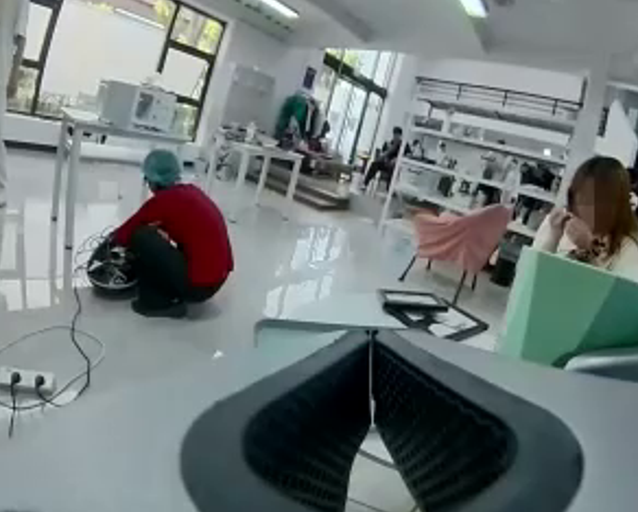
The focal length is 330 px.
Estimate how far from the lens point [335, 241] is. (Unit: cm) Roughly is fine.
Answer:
Point [335, 241] is at a depth of 339cm.
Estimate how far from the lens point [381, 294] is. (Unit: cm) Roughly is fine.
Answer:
Point [381, 294] is at a depth of 79cm.
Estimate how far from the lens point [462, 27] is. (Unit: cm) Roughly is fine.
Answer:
Point [462, 27] is at a depth of 313cm.
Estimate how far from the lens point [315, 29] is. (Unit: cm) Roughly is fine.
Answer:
Point [315, 29] is at a depth of 415cm.
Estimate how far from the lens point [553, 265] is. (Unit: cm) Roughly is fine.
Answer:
Point [553, 265] is at a depth of 11cm.
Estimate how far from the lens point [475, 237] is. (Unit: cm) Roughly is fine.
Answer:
Point [475, 237] is at a depth of 240cm.
